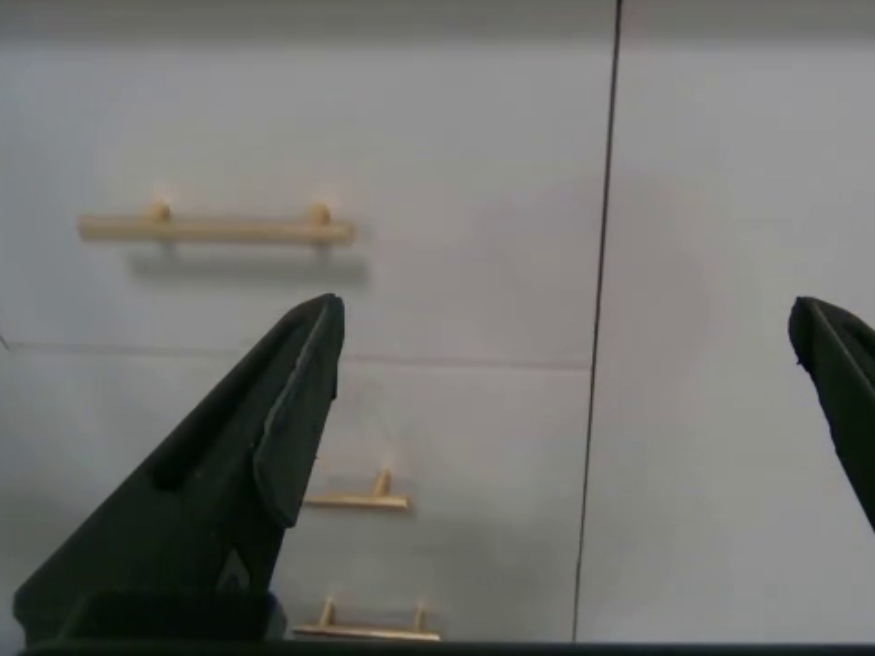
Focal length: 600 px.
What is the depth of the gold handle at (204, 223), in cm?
31.2
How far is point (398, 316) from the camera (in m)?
0.36
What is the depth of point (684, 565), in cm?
52.8
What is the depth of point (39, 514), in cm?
54.8
